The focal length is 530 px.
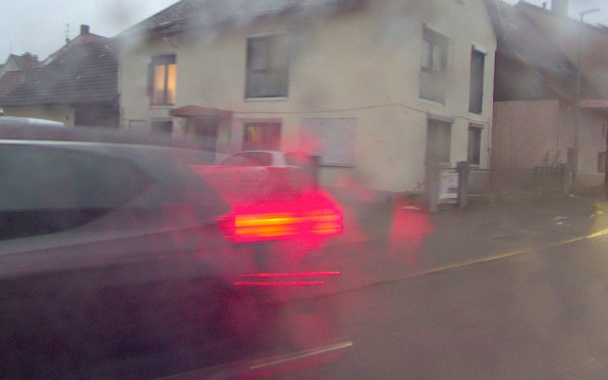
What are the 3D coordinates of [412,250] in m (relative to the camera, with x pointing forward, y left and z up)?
(8.63, -1.63, -0.88)

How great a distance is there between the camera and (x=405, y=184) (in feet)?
54.8

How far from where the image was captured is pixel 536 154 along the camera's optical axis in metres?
21.6

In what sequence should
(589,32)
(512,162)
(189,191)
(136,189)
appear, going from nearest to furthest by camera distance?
(136,189) < (189,191) < (512,162) < (589,32)

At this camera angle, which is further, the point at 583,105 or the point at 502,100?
the point at 502,100

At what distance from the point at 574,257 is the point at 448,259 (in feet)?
6.09

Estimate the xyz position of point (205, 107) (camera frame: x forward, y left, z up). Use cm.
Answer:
(1833, 346, 276)

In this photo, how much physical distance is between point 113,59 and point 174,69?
827cm

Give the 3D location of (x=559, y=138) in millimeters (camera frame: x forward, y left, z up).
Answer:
(21911, -9567, 1936)

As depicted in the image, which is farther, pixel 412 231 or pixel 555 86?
pixel 555 86

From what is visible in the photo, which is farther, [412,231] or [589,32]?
[589,32]

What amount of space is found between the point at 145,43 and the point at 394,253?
18428 mm

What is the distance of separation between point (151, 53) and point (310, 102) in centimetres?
945

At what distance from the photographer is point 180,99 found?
20123mm

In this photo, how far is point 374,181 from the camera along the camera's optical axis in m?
16.3

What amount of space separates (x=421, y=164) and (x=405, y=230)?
7737 millimetres

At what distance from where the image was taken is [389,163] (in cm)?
1612

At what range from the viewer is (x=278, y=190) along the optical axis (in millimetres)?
2849

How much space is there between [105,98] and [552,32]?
2212 cm

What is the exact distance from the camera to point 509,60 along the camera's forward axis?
73.0 ft

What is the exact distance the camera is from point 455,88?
19094 mm

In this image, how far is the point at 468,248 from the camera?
29.7ft

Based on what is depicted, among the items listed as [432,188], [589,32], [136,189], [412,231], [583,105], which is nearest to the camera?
[136,189]
